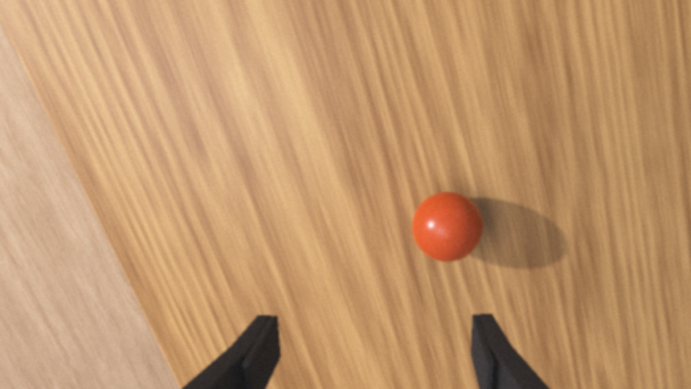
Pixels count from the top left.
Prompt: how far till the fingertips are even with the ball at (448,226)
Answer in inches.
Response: ~4.3 inches

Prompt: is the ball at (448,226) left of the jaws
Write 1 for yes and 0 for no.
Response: 0

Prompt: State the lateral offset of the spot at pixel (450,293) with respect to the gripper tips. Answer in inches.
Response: Right 1.5 inches

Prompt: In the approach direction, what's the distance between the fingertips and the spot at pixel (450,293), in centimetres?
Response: ~15.0 centimetres

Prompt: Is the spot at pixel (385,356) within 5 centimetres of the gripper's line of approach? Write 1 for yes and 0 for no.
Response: 0

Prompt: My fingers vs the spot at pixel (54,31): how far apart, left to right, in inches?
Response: Left 7.1 inches

